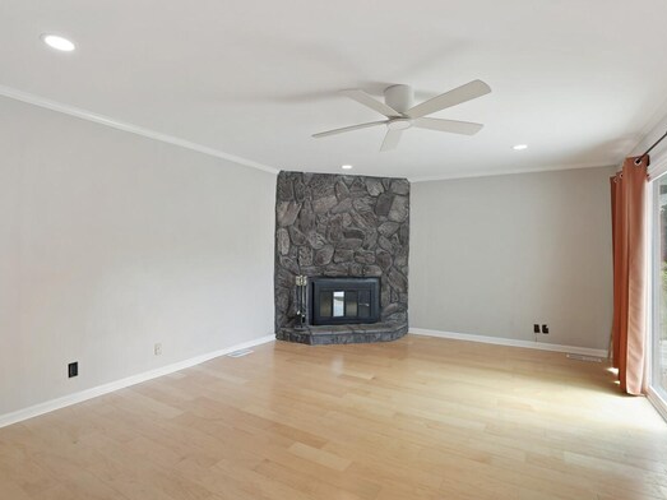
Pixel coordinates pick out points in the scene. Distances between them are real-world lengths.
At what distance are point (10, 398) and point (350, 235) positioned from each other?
13.8 feet

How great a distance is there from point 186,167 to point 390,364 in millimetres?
3187

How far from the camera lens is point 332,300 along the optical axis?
5311mm

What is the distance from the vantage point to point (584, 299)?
470 cm

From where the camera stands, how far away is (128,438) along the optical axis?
7.73 ft

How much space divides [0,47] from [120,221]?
1550 millimetres

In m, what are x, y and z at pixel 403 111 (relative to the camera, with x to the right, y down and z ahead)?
(0.48, -0.97, 2.51)

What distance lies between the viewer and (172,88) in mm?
2487

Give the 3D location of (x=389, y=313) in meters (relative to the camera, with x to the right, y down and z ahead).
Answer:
(0.87, 0.99, 5.62)

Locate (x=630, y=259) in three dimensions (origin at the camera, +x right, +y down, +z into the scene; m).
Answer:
(2.69, 0.09, 3.37)

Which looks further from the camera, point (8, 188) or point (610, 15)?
point (8, 188)

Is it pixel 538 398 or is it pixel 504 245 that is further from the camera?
pixel 504 245

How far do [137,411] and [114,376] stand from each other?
0.62 metres

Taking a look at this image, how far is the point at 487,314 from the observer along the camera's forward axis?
5205 mm

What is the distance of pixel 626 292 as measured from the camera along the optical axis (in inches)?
137

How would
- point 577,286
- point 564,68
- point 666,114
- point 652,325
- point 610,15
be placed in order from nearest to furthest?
point 610,15, point 564,68, point 666,114, point 652,325, point 577,286

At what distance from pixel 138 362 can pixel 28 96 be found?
243 centimetres

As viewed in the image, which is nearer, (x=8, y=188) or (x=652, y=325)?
(x=8, y=188)

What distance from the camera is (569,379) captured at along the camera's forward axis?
12.3ft

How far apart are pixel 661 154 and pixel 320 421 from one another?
3.45 meters

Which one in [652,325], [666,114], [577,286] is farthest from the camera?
[577,286]

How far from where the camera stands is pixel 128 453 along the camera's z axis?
2176mm

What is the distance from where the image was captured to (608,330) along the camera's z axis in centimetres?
458
